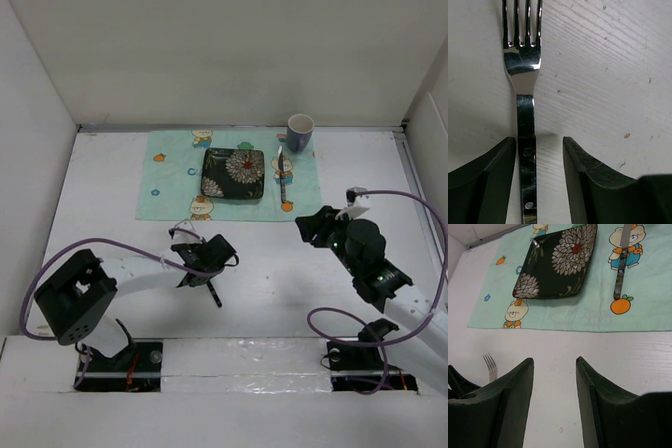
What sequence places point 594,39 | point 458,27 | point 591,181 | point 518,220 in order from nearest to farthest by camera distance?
point 591,181 < point 458,27 < point 594,39 < point 518,220

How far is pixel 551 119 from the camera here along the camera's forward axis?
0.152 meters

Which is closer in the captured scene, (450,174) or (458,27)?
(450,174)

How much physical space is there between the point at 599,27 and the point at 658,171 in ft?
0.439

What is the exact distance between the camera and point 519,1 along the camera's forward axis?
0.407 ft

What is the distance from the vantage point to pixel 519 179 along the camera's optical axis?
0.154 meters

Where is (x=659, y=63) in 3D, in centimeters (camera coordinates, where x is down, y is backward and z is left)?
(-3.6, -16.4, -7.5)

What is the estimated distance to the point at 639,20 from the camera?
0.490 ft

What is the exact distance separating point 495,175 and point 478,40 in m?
0.082

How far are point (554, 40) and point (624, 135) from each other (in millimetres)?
93

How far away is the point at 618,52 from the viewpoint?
0.498 ft

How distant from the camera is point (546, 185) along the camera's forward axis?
0.167 m

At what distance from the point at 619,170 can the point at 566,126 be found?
0.066 meters

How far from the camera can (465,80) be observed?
12.8 cm

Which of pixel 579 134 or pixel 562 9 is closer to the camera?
pixel 562 9

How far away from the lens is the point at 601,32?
0.473ft

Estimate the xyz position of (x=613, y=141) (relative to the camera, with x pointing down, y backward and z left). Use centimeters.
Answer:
(2.4, -17.3, -4.3)

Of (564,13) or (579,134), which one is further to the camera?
(579,134)

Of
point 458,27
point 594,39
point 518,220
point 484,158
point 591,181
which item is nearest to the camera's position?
point 591,181

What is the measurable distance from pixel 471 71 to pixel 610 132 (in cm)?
11.2

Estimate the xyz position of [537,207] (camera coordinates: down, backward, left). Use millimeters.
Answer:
(79, -171, 18)

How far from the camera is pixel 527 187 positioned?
6.04 inches
